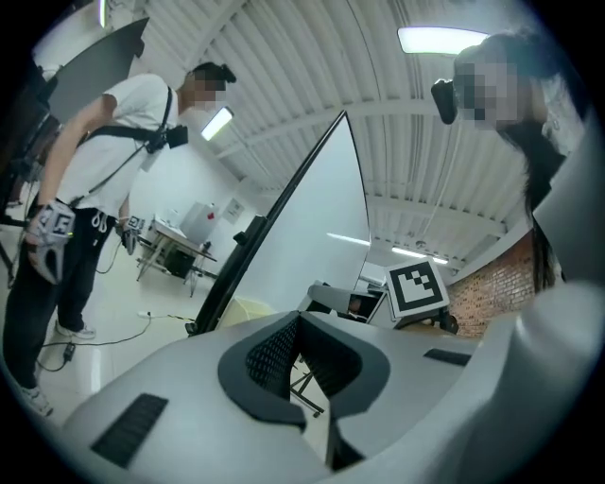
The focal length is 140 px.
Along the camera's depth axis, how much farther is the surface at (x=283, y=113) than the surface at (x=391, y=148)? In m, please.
About 0.24 m.
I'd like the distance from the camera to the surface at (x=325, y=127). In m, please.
About 1.69 m from the camera.
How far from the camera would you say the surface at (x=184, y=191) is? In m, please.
Estimated at 2.59 m.
